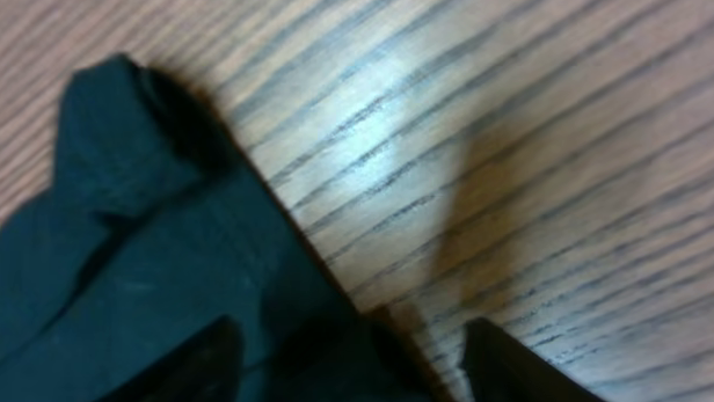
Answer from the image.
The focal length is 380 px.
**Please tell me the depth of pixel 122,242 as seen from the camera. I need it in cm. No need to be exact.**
12 cm.

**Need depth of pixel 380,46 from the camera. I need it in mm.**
101 mm.

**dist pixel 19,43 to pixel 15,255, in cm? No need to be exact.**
7 cm.

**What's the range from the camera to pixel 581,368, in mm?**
104 mm.

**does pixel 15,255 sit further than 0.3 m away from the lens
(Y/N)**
N.

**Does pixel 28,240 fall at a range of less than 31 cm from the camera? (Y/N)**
Y.

